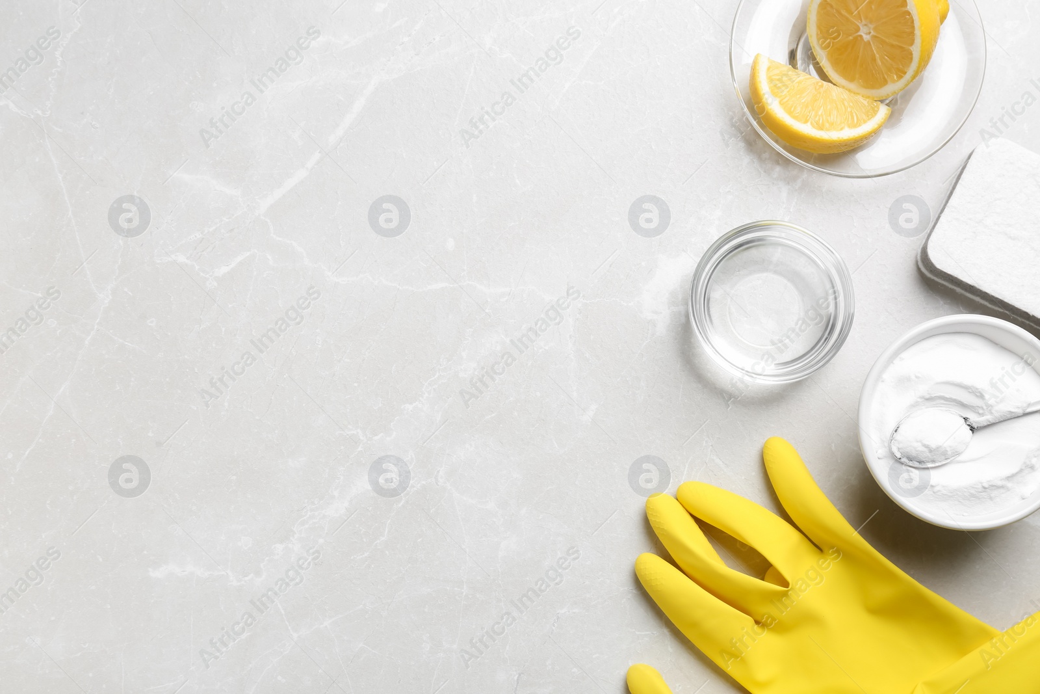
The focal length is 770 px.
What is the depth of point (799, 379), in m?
0.376
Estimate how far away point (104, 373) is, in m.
0.394
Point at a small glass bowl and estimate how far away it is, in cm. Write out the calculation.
Location: (771, 302)
Endpoints: (691, 285), (852, 319)
Size in the image = sqrt((852 - 691)**2 + (319 - 285)**2) = 165 px
Actual size ~ 8.0 cm
Distance from the camera = focal length * actual size / size in the image = 770 * 8.0 / 165 = 37.3 cm
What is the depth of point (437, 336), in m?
0.388
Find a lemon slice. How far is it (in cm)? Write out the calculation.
Location: (812, 109)
Endpoints: (751, 84), (873, 133)
Size in the image = sqrt((873 - 751)**2 + (133 - 84)**2) = 131 px
Actual size ~ 6.2 cm
Distance from the camera = focal length * actual size / size in the image = 770 * 6.2 / 131 = 36.4 cm
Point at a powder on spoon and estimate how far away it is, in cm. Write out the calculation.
Location: (931, 437)
Endpoints: (892, 447), (970, 428)
Size in the image = sqrt((970 - 892)**2 + (447 - 428)**2) = 80 px
Actual size ~ 3.5 cm
Distance from the camera = focal length * actual size / size in the image = 770 * 3.5 / 80 = 33.7 cm
